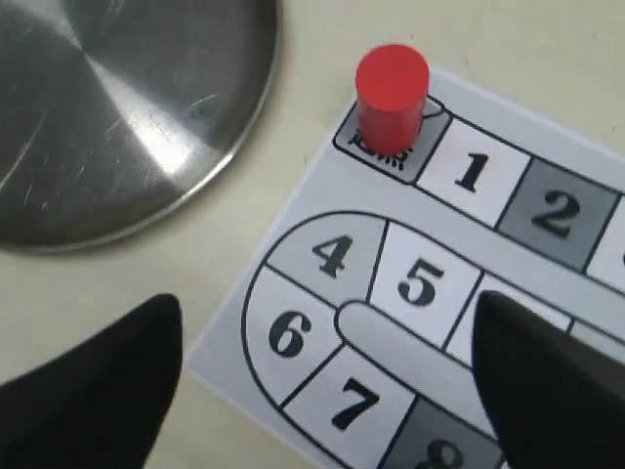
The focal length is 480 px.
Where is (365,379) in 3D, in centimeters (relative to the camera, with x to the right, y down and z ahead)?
(2.7, 8.2, 24.2)

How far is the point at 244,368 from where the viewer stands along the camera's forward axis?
0.818 ft

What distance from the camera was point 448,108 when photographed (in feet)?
0.897

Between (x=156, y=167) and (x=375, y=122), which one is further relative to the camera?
(x=156, y=167)

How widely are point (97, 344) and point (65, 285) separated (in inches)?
8.22

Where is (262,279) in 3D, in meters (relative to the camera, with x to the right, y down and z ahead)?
(-0.027, 0.035, 0.260)

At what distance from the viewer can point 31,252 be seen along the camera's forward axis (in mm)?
271

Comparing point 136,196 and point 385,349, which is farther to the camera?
point 136,196

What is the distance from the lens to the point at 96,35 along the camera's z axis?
0.308 meters

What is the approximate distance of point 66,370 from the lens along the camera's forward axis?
79 millimetres

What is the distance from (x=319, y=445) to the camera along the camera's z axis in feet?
0.775

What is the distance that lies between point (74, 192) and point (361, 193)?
16.6cm

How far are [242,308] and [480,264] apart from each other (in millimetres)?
127

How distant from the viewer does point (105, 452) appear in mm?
90

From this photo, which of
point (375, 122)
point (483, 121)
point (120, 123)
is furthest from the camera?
point (120, 123)

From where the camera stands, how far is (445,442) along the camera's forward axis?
231mm

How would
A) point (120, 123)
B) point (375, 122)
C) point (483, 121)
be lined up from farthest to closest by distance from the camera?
point (120, 123), point (483, 121), point (375, 122)

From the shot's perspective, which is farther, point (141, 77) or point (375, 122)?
point (141, 77)

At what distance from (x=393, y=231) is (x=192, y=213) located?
113 mm

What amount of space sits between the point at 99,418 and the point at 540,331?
8.5 cm

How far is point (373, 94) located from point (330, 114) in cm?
6.2

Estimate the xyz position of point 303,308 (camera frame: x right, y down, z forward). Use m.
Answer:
(-0.004, 0.049, 0.254)

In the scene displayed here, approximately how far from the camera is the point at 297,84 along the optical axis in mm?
288
